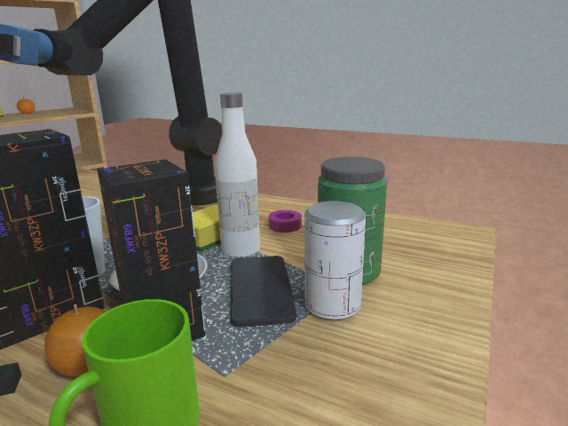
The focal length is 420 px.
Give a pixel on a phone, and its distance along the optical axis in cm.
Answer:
[261,292], 51.5 cm

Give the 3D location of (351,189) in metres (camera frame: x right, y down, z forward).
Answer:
(0.078, -0.027, 0.487)

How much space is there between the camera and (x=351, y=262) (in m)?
0.45

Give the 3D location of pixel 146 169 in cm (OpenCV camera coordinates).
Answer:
(-12.9, -4.0, 39.5)

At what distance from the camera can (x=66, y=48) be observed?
2.174 ft

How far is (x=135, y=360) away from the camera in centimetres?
28.3

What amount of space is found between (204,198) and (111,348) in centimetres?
51.0

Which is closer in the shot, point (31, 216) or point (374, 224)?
point (31, 216)

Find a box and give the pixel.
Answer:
(153, 235)

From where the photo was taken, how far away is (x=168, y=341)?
36.3cm

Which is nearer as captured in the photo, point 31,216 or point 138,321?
point 138,321

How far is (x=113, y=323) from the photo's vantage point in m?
0.34

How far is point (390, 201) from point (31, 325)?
243.3 centimetres

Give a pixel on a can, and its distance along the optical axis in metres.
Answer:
(334, 259), 0.440 metres

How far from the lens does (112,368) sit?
11.17 inches

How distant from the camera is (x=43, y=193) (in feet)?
1.40

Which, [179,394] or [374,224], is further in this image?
[374,224]

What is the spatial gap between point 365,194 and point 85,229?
0.32 m

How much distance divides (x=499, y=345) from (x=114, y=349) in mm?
1369

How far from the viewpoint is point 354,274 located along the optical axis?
1.487 feet
